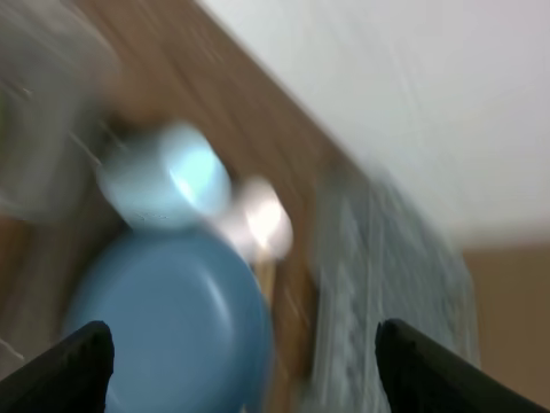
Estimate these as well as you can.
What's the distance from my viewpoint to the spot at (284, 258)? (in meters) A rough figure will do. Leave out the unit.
0.51
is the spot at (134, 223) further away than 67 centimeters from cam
Nope
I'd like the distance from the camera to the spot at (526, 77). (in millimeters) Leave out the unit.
515
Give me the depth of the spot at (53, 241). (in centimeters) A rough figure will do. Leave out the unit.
28
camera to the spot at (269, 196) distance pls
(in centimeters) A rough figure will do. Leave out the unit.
37
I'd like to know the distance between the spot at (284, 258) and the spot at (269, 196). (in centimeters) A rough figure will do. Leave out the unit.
16
